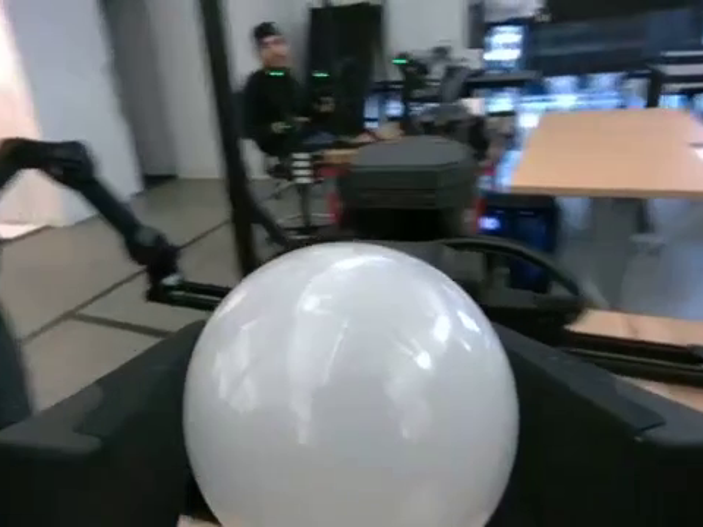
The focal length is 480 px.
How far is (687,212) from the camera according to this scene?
345.8 cm

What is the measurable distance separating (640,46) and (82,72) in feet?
15.13

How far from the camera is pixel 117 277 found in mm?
3395

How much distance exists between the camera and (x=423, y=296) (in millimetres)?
79

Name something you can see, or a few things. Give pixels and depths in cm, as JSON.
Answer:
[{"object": "lightbulb", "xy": [347, 388], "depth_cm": 7.2}]

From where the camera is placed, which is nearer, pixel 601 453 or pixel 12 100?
pixel 601 453

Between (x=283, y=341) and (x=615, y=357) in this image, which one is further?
(x=615, y=357)

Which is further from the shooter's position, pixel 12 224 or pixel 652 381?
pixel 12 224

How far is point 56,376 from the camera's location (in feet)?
7.49

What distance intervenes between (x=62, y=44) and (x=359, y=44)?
2789 mm

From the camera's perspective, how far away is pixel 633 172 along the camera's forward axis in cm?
173.9

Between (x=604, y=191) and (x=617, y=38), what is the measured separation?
8.138 feet

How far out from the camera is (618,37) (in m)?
3.43

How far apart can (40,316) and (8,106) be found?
2.17m

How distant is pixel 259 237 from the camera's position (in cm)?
92.4

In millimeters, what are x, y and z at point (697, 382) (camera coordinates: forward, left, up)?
(706, -483, -167)

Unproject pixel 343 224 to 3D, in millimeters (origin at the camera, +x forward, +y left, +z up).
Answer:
(224, 4, 18)

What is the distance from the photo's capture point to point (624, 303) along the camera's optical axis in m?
2.36
